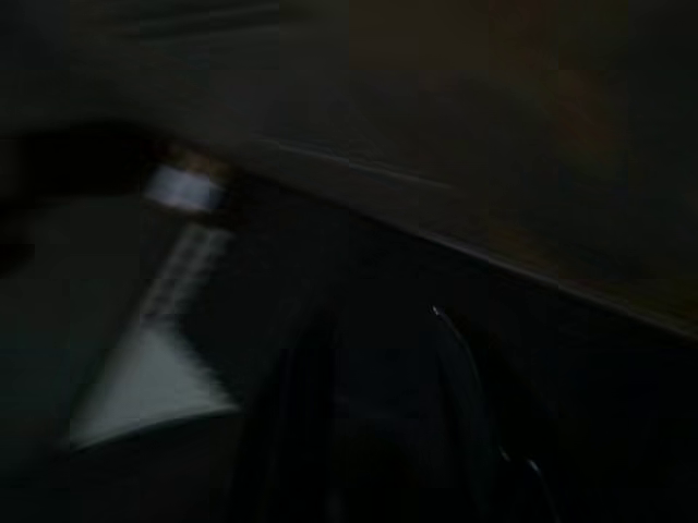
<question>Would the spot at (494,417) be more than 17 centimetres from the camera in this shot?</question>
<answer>no</answer>
